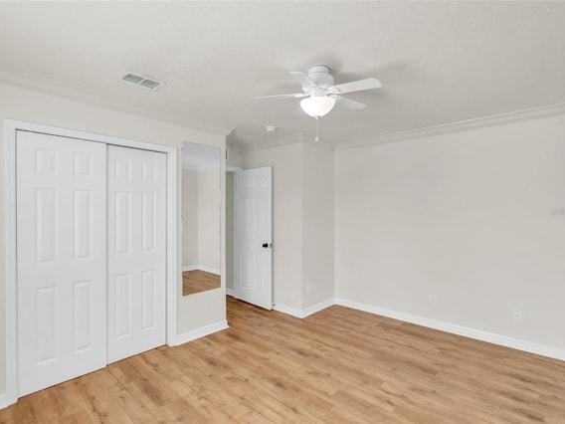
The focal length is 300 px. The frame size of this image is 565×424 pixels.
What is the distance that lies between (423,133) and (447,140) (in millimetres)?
292

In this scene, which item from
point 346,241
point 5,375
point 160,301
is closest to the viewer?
point 5,375

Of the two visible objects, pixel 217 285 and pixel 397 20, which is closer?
pixel 397 20

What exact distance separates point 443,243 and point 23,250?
4393mm

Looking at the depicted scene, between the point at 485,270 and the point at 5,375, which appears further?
the point at 485,270

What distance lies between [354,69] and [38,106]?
2.52 m

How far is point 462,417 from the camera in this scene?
7.45 feet

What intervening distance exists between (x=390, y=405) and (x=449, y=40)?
2584mm

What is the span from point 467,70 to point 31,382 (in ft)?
13.7

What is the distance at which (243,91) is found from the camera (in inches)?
103

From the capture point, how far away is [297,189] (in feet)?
14.1

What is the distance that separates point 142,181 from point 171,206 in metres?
0.39

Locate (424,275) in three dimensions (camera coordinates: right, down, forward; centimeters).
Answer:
(185, 83, 407)

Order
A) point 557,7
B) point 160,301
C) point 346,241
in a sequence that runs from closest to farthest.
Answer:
point 557,7
point 160,301
point 346,241

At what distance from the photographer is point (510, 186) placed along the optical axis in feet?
11.4

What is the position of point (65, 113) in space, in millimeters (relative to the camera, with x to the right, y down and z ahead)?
(-1866, -839, 2513)

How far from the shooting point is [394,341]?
3540 millimetres

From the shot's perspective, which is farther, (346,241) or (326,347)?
(346,241)

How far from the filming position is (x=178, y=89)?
8.40ft

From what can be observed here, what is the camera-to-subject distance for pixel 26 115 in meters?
2.32

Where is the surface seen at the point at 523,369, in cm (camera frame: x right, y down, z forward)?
(227, 149, 298)

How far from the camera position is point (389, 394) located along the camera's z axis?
2521 millimetres

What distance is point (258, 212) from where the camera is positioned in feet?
15.2
